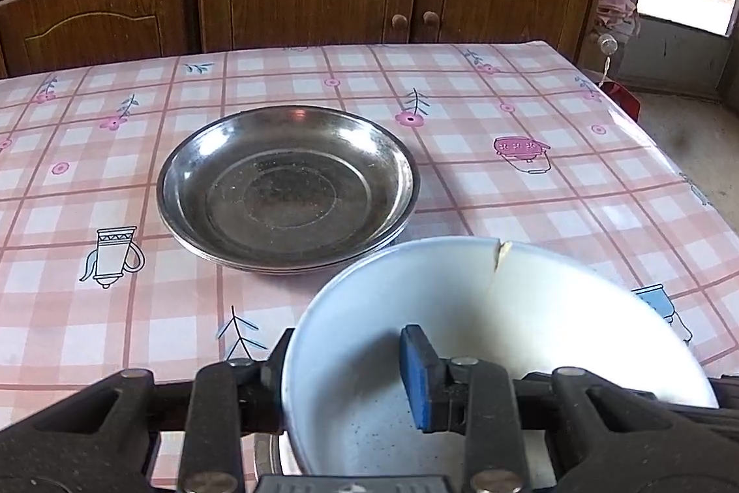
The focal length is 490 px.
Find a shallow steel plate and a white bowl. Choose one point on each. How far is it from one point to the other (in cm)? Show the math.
Shallow steel plate: pixel (280, 190), depth: about 40.5 cm
White bowl: pixel (516, 305), depth: about 16.5 cm
Gap in the image plane: about 13.3 cm
Depth gap = 40.5 - 16.5 = 24.0 cm
Straight-line distance = sqrt(gap in the image plane^2 + depth gap^2) = sqrt(13.3^2 + 24.0^2) = 27.4 cm
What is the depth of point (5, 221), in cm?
35.9
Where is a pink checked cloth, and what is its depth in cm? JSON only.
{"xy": [16, 267], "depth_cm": 32.5}
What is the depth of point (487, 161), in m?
0.465
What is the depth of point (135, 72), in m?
0.570
